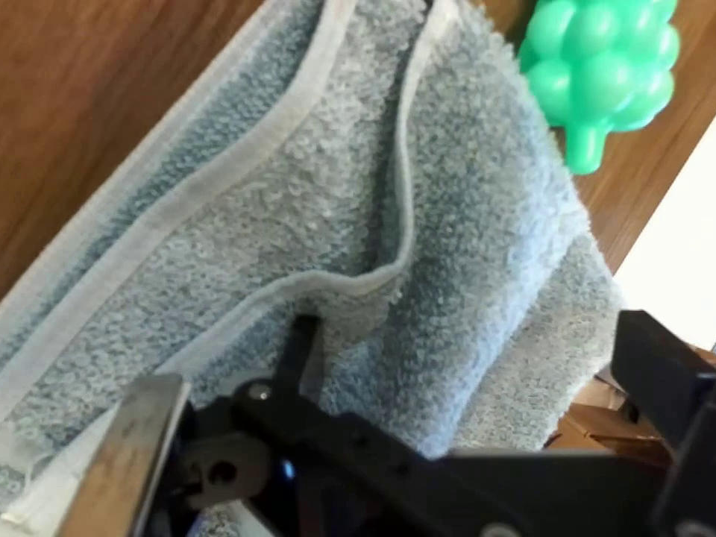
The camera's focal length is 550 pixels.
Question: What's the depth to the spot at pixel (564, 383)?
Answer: 6.9 inches.

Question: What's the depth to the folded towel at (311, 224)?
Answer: 5.4 inches.

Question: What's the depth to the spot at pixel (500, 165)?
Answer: 5.3 inches.

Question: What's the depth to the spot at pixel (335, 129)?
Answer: 5.1 inches.

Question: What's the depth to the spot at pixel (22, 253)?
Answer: 4.9 inches.

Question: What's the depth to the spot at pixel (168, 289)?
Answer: 5.2 inches.

